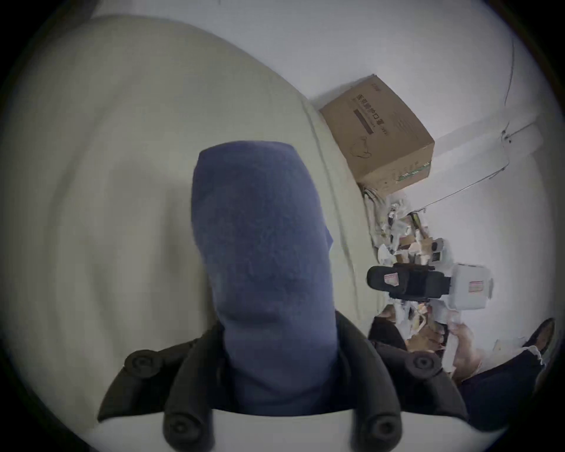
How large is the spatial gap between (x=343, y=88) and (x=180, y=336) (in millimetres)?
1298

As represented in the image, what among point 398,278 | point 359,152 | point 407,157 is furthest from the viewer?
point 359,152

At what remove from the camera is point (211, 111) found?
20.5 centimetres

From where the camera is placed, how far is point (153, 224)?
114 millimetres

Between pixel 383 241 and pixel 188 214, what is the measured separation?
822mm

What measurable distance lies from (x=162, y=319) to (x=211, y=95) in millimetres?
327

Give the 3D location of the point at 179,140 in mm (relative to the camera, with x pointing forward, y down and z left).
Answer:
(154, -100, 120)

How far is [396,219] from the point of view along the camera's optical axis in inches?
32.84

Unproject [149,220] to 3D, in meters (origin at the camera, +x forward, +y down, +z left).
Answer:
(0.112, -0.005, 0.112)

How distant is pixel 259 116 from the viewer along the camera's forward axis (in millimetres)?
306

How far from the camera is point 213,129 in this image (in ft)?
0.648

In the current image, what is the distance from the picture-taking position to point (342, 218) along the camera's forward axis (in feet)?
1.417

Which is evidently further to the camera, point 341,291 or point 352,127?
point 352,127

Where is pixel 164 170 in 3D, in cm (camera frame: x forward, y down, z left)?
(13.3, -5.6, 11.8)

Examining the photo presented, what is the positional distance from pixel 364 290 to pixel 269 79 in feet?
2.629

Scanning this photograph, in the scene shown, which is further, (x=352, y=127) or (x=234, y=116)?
(x=352, y=127)

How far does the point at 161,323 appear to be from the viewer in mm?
92

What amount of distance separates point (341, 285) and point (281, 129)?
373 mm

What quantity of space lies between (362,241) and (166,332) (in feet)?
1.808

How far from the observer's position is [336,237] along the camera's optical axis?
365mm

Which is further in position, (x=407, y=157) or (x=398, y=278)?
(x=407, y=157)

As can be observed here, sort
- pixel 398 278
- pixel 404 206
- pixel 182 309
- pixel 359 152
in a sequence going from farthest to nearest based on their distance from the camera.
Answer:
pixel 404 206 > pixel 359 152 > pixel 398 278 > pixel 182 309

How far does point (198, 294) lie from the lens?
0.124 metres
